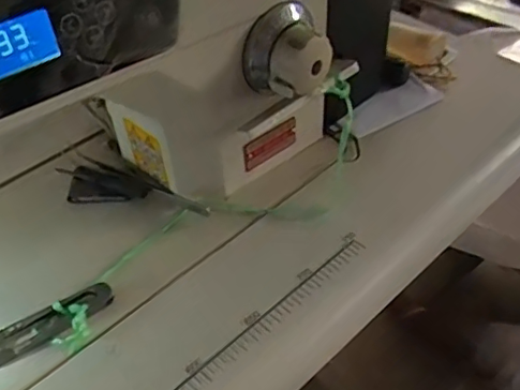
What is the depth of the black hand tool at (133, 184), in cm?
46.1
